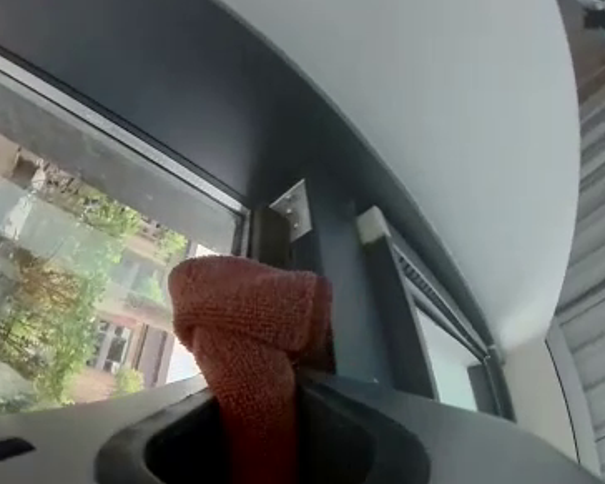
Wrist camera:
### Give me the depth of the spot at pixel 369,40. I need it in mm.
171 millimeters

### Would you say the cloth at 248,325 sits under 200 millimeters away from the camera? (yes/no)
yes

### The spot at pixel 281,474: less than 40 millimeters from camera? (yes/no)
no

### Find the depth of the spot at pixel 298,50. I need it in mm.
172 millimeters

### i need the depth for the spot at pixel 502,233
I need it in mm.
370 millimeters

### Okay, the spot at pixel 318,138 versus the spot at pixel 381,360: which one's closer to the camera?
the spot at pixel 381,360

